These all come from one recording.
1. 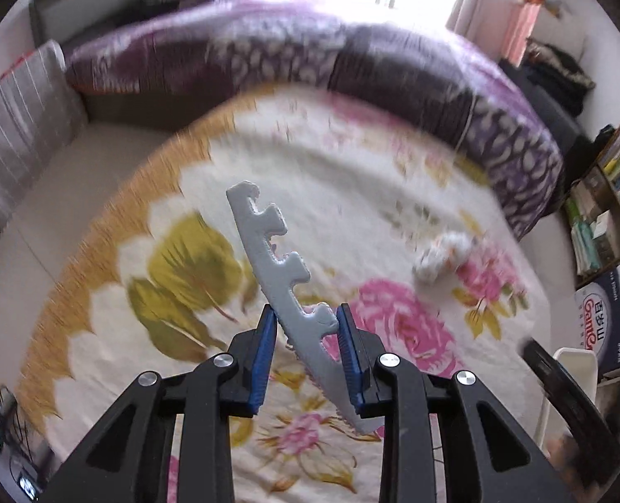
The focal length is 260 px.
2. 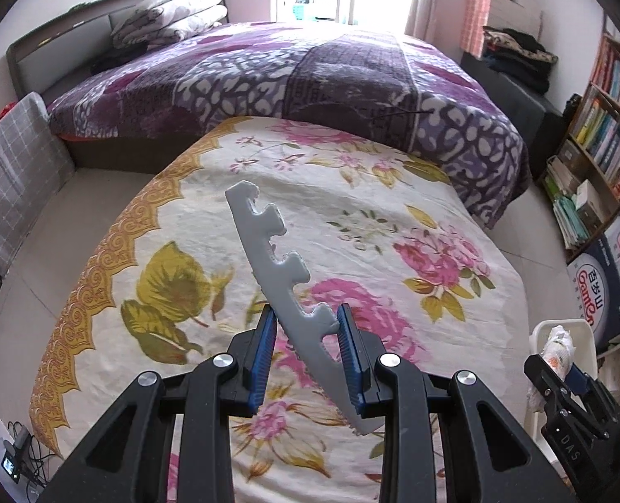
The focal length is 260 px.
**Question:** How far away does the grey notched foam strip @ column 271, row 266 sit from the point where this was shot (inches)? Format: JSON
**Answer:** {"answer_in": 5}

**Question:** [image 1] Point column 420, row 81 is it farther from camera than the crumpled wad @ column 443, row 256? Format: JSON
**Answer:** {"answer": true}

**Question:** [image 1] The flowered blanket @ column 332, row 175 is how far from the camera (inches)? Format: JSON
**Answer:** {"answer_in": 11}

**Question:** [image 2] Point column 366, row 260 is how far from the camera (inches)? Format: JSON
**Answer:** {"answer_in": 11}

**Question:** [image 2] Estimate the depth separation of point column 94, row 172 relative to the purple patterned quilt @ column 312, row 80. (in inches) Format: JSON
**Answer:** {"answer_in": 15}

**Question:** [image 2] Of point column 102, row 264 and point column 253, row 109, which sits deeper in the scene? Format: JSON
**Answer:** {"answer": "point column 253, row 109"}

